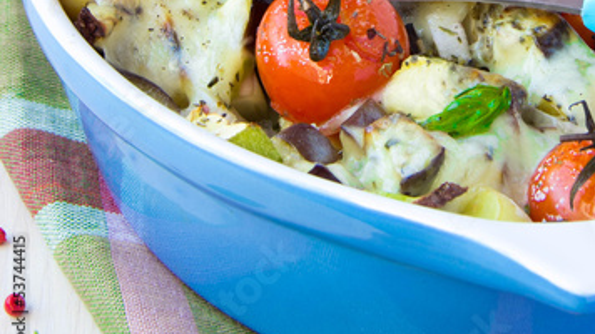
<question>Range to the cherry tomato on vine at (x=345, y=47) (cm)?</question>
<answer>Around 41.3 centimetres</answer>
